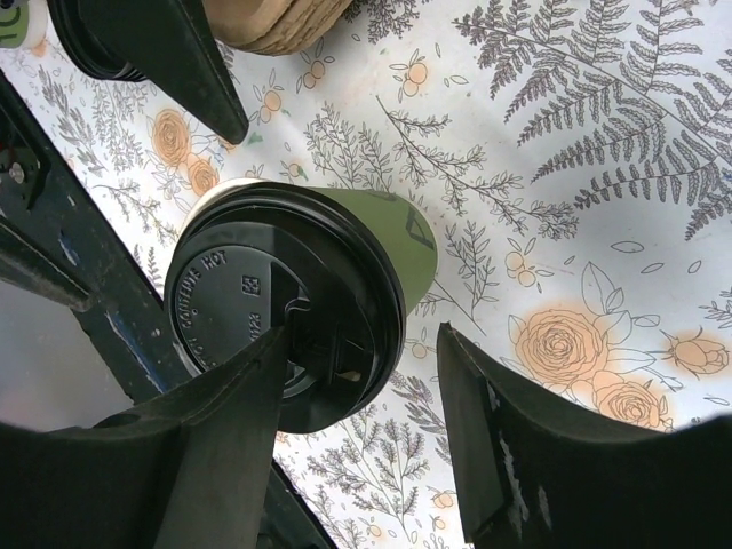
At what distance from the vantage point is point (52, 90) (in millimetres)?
378

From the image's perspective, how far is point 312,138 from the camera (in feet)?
0.861

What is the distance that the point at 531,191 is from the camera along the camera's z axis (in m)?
0.211

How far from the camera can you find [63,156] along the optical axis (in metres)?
0.393

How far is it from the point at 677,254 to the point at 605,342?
5.0 cm

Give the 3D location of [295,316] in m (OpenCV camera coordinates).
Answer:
(-0.022, 0.012, 0.142)

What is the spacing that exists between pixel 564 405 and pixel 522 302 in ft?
0.484

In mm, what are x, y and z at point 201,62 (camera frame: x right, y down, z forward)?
(-59, -78, 161)

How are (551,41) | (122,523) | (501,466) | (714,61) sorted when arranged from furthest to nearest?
(551,41), (714,61), (501,466), (122,523)

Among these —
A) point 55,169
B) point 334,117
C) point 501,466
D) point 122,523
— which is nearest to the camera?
point 122,523

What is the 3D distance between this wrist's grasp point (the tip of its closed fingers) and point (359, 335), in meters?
0.010

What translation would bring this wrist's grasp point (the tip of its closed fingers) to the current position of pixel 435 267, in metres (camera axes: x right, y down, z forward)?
(0.038, -0.026, 0.089)

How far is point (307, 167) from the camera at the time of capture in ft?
0.884

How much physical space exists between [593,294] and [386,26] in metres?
0.166

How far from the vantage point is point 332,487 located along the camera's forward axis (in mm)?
327

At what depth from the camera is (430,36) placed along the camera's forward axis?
21.6 centimetres

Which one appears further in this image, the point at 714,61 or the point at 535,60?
the point at 535,60

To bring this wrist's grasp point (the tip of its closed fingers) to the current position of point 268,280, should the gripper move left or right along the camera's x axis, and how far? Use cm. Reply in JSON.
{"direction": "left", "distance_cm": 2.9}

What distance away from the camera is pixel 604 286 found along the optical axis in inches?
8.07

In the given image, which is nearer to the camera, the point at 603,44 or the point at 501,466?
the point at 501,466

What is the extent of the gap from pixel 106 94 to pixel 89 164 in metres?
0.065

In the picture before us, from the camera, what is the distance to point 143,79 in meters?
0.296

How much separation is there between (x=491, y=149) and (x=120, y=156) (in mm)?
292

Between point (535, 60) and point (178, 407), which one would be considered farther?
point (535, 60)

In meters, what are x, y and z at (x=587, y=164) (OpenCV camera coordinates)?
(0.097, -0.051, 0.196)

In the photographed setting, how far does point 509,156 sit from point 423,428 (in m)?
0.165

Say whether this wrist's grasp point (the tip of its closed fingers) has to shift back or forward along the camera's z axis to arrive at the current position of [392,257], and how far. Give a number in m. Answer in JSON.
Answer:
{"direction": "forward", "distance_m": 0.021}
